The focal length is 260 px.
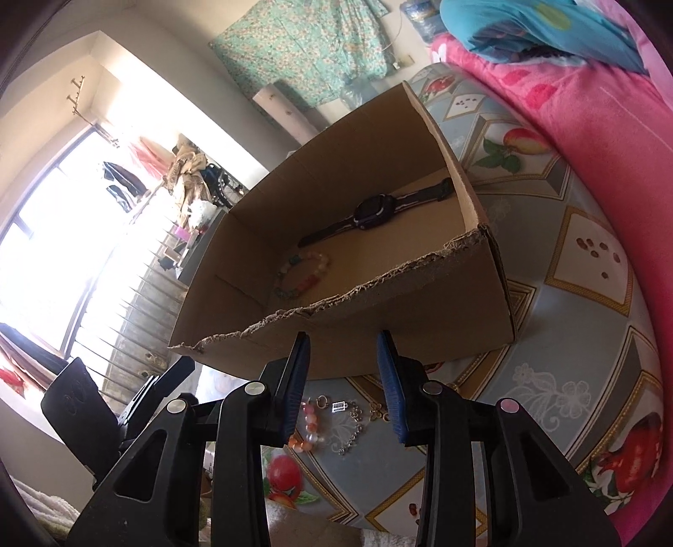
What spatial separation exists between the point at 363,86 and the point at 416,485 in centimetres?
210.5

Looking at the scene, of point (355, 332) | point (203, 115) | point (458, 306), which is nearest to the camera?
point (458, 306)

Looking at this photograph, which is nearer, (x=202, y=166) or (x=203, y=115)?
(x=203, y=115)

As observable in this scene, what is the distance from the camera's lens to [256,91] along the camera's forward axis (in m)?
1.677

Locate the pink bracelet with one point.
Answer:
(309, 425)

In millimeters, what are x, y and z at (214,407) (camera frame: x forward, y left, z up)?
(70, 43, -44)

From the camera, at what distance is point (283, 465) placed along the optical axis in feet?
0.624

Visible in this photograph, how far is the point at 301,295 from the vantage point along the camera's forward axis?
11.88 inches

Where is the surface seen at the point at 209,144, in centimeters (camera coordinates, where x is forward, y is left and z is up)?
(155.6, 100.8, 99.1)

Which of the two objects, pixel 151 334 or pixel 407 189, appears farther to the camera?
pixel 151 334

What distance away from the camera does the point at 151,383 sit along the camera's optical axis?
0.602ft

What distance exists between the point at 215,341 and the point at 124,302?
2.564m

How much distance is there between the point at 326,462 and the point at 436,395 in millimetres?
160

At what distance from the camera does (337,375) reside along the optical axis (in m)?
0.200

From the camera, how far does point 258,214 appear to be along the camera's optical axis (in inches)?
13.31

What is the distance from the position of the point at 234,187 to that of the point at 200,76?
111.8 centimetres

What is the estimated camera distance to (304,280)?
1.004ft

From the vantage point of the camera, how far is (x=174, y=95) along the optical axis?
1.168 metres
